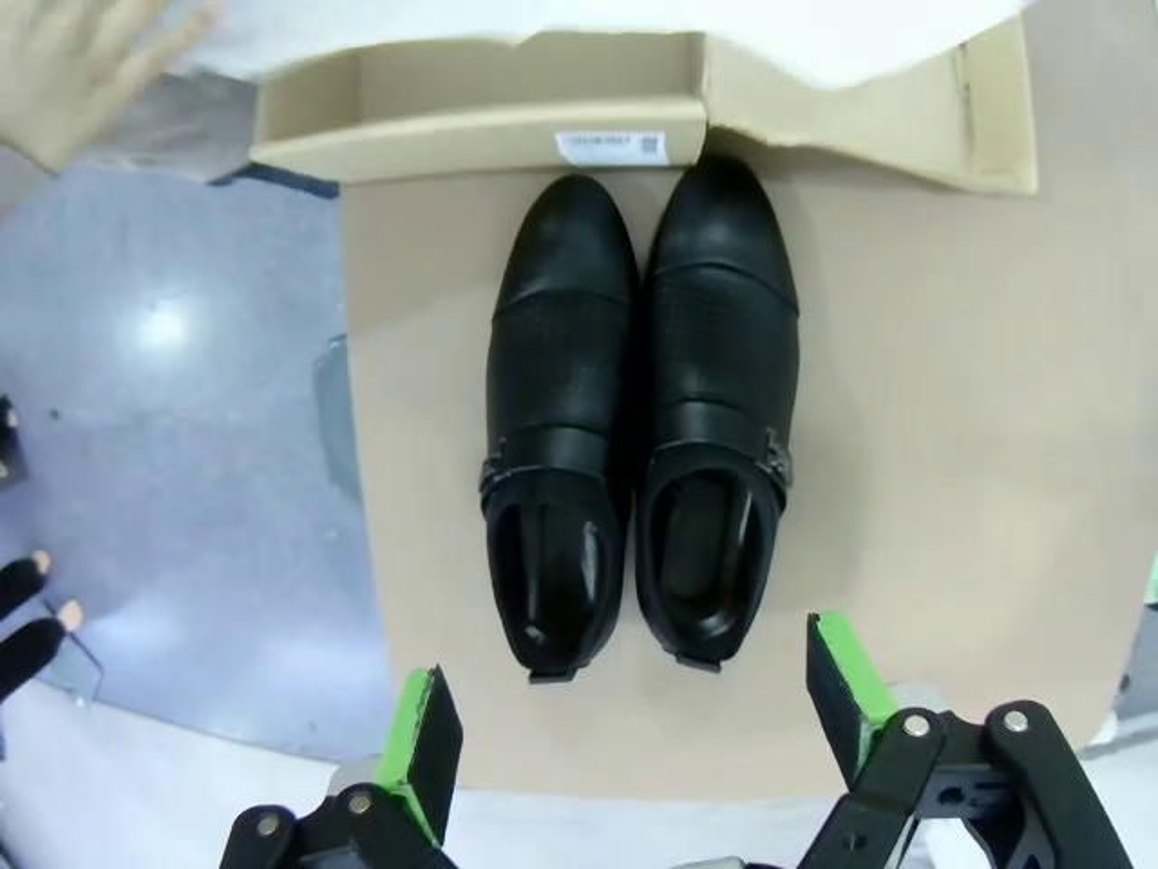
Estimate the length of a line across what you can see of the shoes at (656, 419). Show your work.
Actual span ≈ 16.2 cm
Edges: (487, 412), (789, 426)
Span in the image = sqrt((789 - 487)^2 + (426 - 412)^2) = 302 px
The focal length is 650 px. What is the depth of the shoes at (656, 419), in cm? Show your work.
Distance = focal length * actual span / span in the image = 650 * 16.2 / 302 = 34.9 cm
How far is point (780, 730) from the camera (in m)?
0.445
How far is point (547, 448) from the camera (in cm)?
31.3
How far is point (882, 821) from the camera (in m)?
0.069
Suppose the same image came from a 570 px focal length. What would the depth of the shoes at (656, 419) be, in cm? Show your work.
Distance = focal length * actual span / span in the image = 570 * 16.2 / 302 = 30.6 cm
